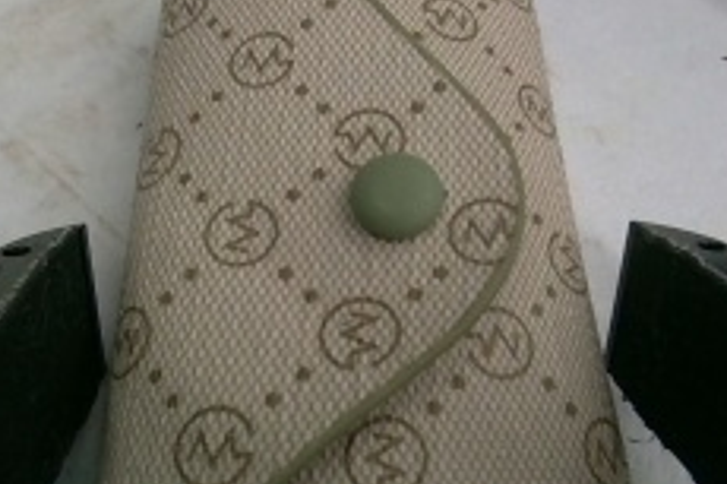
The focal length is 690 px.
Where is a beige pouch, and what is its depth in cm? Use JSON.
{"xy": [361, 438], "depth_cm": 7.0}
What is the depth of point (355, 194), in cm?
7.5
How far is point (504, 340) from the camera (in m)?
0.076
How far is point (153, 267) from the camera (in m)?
0.079
